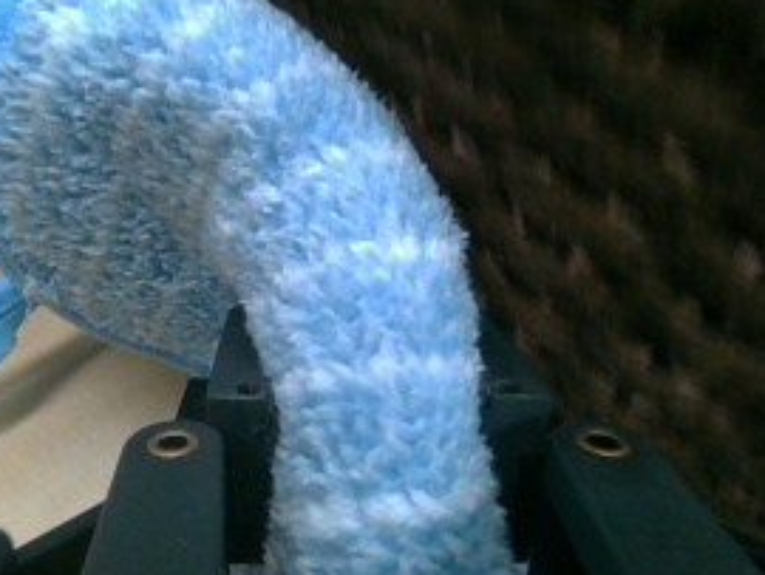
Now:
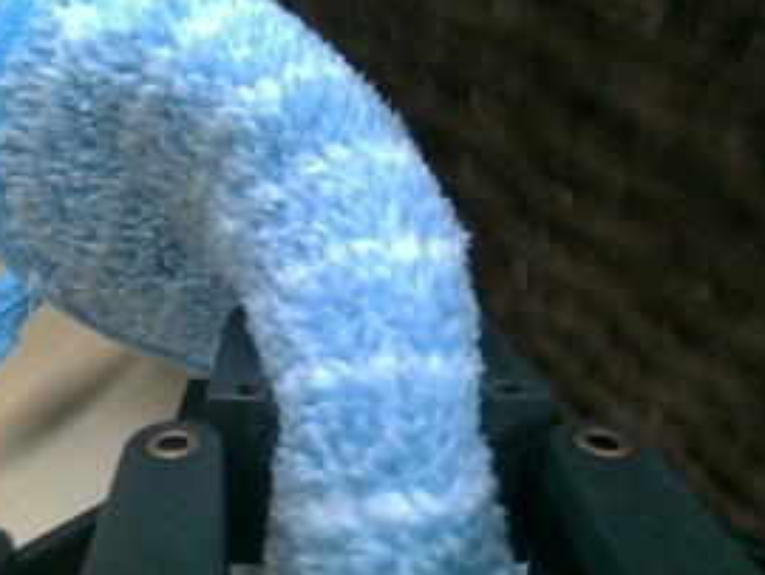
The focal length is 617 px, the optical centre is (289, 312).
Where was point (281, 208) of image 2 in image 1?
moved
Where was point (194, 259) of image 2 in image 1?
moved
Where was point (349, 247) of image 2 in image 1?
moved
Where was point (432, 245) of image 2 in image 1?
moved
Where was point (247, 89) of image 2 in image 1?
moved
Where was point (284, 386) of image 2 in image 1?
moved
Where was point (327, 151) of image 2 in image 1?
moved
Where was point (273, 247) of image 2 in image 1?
moved
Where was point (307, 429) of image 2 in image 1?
moved
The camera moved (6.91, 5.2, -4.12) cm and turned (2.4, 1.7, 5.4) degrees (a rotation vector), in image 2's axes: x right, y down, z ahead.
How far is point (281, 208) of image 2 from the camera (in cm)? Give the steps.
Match in image 1: it moved, so can't triangulate
Estimated depth ≈ 7.4 cm
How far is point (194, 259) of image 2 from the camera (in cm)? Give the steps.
Match in image 1: it moved, so can't triangulate
Estimated depth ≈ 9.7 cm
